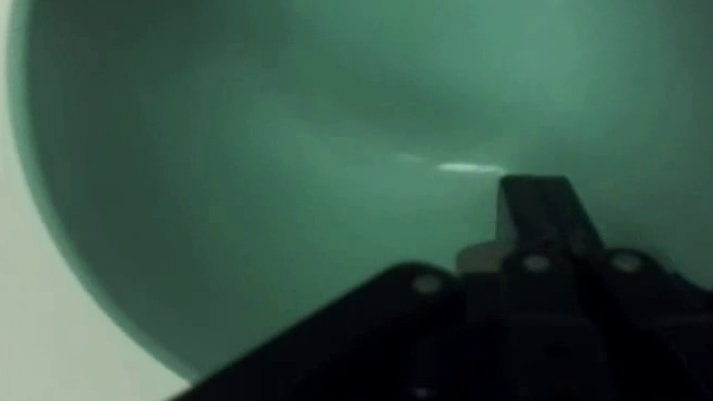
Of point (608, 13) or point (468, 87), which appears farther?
point (468, 87)

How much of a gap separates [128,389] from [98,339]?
2.5 cm

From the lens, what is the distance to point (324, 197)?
23.9 centimetres

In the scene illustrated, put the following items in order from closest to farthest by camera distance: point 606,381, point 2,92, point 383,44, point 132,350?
point 606,381
point 383,44
point 2,92
point 132,350

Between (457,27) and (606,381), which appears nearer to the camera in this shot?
(606,381)

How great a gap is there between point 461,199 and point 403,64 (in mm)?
45

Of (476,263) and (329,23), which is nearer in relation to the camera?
(476,263)

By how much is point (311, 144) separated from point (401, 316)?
0.131m

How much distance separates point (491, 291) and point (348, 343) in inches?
1.22

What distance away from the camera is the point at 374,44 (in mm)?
230

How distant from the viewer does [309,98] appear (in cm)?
23.6

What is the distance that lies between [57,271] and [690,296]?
0.781 ft

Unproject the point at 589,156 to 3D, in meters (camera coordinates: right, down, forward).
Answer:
(0.067, -0.013, 0.223)

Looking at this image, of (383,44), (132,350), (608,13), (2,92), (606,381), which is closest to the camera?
(606,381)

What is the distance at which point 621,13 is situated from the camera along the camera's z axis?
20.6 centimetres

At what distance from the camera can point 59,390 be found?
32.2cm

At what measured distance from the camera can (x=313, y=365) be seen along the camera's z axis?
0.104 m

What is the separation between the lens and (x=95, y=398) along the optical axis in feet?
1.059

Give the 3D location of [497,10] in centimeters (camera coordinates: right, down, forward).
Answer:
(4.0, -5.5, 22.1)

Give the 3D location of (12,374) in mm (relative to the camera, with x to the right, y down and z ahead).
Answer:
(-133, 67, 320)

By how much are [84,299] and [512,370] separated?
0.238m

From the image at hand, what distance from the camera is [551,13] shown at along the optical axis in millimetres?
218

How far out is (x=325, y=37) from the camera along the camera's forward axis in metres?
0.229
